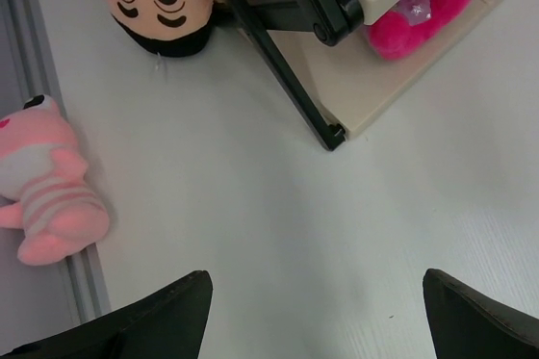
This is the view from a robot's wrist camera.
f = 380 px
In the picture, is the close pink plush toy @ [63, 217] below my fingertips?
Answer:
no
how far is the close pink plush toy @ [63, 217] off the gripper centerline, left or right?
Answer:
left: 10.0 inches
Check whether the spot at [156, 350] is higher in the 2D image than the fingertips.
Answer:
no
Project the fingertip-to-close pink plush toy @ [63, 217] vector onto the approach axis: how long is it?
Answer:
6.6 inches
